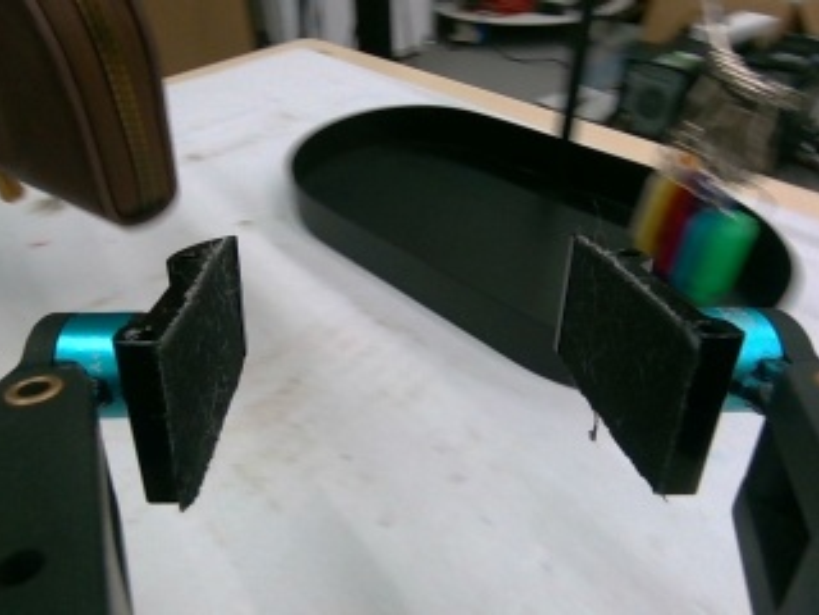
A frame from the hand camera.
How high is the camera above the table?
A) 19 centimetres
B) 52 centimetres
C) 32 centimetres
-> A
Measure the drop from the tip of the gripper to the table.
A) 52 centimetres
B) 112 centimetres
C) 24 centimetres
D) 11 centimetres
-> D
